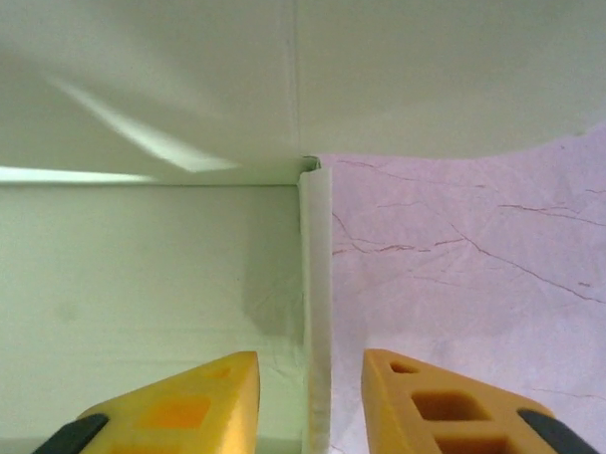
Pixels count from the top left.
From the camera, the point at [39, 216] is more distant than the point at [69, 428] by 6.5 cm.
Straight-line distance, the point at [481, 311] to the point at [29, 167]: 15.1 cm.
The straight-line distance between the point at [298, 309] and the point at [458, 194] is 6.3 cm.
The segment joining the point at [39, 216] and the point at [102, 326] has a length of 4.1 cm.
